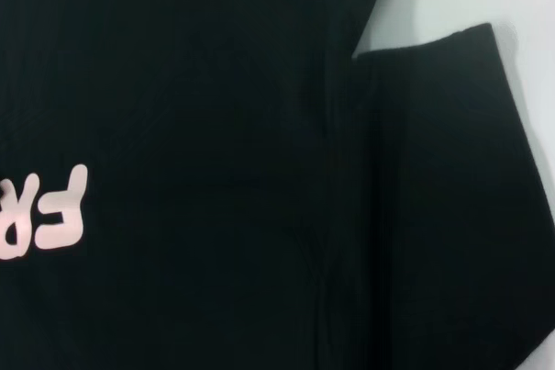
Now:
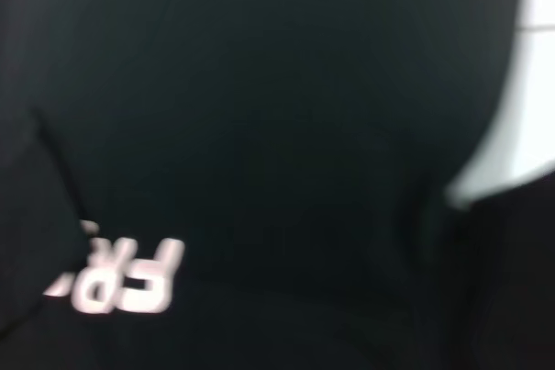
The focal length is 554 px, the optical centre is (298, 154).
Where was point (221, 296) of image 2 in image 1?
[136, 213]
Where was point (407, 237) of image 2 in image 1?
[318, 110]
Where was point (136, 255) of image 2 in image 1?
[42, 189]
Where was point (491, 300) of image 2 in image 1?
[409, 157]
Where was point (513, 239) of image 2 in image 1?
[426, 87]
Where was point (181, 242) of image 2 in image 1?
[88, 167]
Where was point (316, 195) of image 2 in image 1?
[220, 87]
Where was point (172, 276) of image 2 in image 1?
[83, 204]
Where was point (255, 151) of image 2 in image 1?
[152, 55]
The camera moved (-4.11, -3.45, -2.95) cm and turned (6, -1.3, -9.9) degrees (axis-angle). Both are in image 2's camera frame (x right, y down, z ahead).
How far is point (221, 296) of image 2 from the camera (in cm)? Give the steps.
In image 1: (136, 213)
Lens distortion: small
With the camera's turn undone = (136, 213) rotated by (-6, 1.3, 9.9) degrees = (135, 244)
Parallax in x = 135 − 221 = -86 px
Pixels from centre = 135 − 298 = -163 px
Depth = (focal length × move right − pixels from centre × move ahead) / parallax = (554 × (-4.11) − (-163) × (-2.95)) / (-86) = (-2276.94 − 480.85) / (-86) = -2757.79 / (-86) = 32.1 cm
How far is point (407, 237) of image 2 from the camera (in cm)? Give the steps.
In image 1: (318, 110)
Lens distortion: small
With the camera's turn undone = (318, 110) rotated by (-6, 1.3, 9.9) degrees = (333, 173)
Parallax in x = 333 − 407 = -74 px
Pixels from centre = 333 − 298 = 35 px
Depth = (focal length × move right − pixels from centre × move ahead) / parallax = (554 × (-4.11) − 35 × (-2.95)) / (-74) = (-2276.94 − (-103.25)) / (-74) = -2173.69 / (-74) = 29.4 cm
